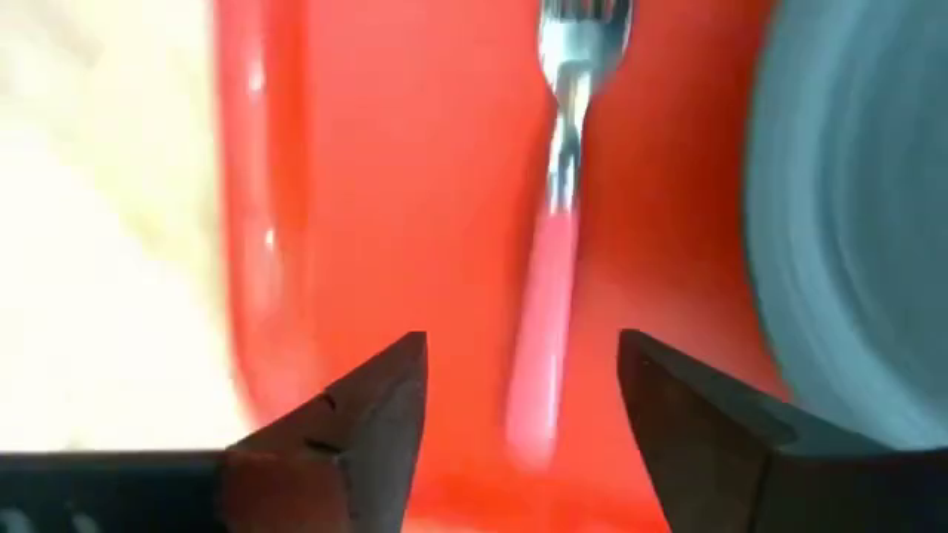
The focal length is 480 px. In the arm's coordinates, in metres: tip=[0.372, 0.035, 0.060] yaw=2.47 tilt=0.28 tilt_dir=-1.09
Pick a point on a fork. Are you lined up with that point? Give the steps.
Fork: at (551, 237)
Going straight down, the gripper lands at: (556, 284)
Error right in the image ≈ -0.002 m
Error up in the image ≈ 0.017 m
Image right, in the arm's axes = (cos(yaw), sin(yaw)) = (cos(2.47), sin(2.47)) = (-0.783, 0.622)
Image up, in the arm's axes = (-sin(yaw), cos(yaw)) = (-0.622, -0.783)
Move = error right * image right + error up * image up = -0.002 * (-0.783, 0.622) + 0.017 * (-0.622, -0.783) = (-0.009, -0.015) m
Target = tip + move = (0.372, 0.035) + (-0.009, -0.015) = (0.363, 0.020) m
Length of the move = sqrt((-0.009)^2 + (-0.015)^2) = 0.017 m
Lined up (within 0.02 m)? 0.017 < 0.02, so yes
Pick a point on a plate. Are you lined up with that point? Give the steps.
Plate: at (852, 222)
Going straight down, the gripper lands at: (556, 284)
Error right in the image ≈ 0.081 m
Error up in the image ≈ 0.026 m
Image right, in the arm's axes = (cos(yaw), sin(yaw)) = (cos(2.47), sin(2.47)) = (-0.783, 0.622)
Image up, in the arm's axes = (-sin(yaw), cos(yaw)) = (-0.622, -0.783)
Move = error right * image right + error up * image up = 0.081 * (-0.783, 0.622) + 0.026 * (-0.622, -0.783) = (-0.080, 0.030) m
Target = tip + move = (0.372, 0.035) + (-0.080, 0.030) = (0.292, 0.065) m
Length of the move = sqrt((-0.080)^2 + 0.030^2) = 0.085 m
Lined up (within 0.02 m)? 0.085 >= 0.02, so no
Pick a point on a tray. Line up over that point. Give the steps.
Tray: at (378, 163)
Going straight down, the gripper lands at: (556, 284)
Error right in the image ≈ -0.064 m
Error up in the image ≈ 0.040 m
Image right, in the arm's axes = (cos(yaw), sin(yaw)) = (cos(2.47), sin(2.47)) = (-0.783, 0.622)
Image up, in the arm's axes = (-sin(yaw), cos(yaw)) = (-0.622, -0.783)
Move = error right * image right + error up * image up = -0.064 * (-0.783, 0.622) + 0.040 * (-0.622, -0.783) = (0.025, -0.071) m
Target = tip + move = (0.372, 0.035) + (0.025, -0.071) = (0.397, -0.036) m
Length of the move = sqrt(0.025^2 + (-0.071)^2) = 0.075 m
Lined up before the move (within 0.02 m)? 0.075 >= 0.02, so no
